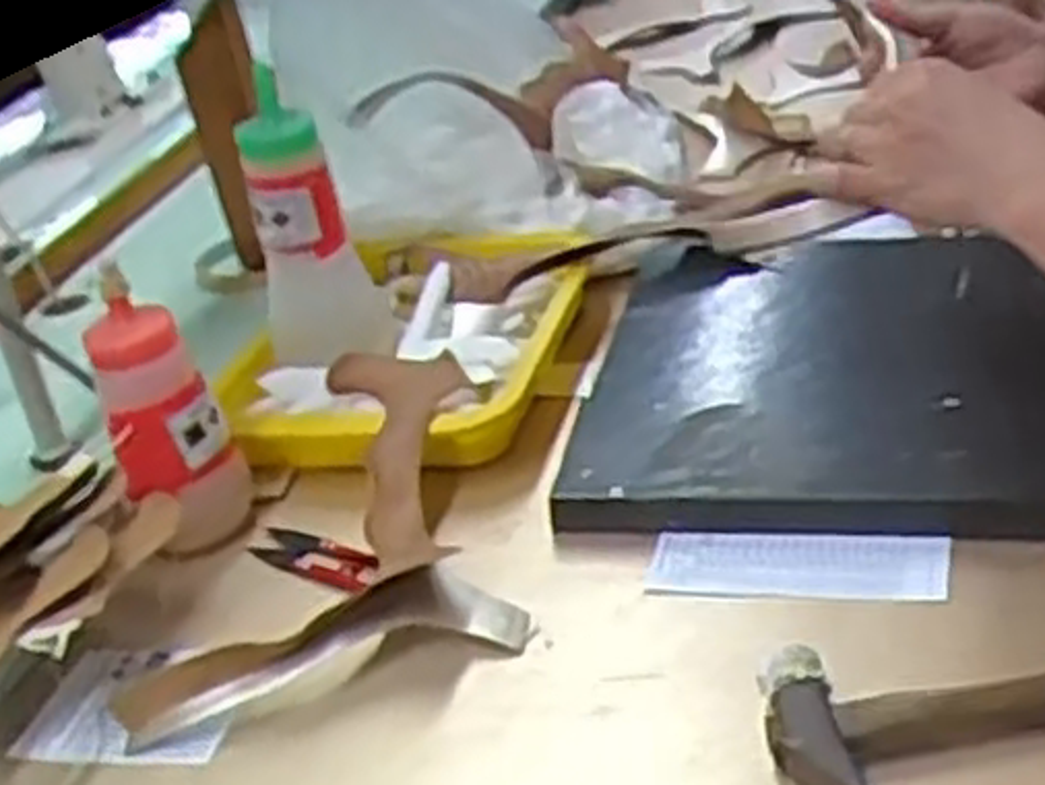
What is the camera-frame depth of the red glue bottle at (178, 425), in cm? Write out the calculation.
Edge pixels: (102, 265), (231, 537)
Real span across the line of sight ~ 15.5 cm
Span in pixels = sqrt((231 - 102)**2 + (537 - 265)**2) = 301 px
Focal length ~ 1420 px
Distance from the camera = focal length * real span / span in pixels = 1420 * 15.5 / 301 = 73.1 cm
